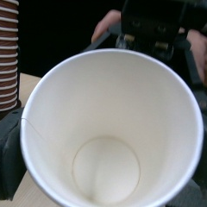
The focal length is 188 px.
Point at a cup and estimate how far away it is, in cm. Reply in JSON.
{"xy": [111, 129], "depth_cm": 13.1}
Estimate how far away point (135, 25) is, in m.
0.157
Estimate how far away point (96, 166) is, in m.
0.130
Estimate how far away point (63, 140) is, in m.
0.110
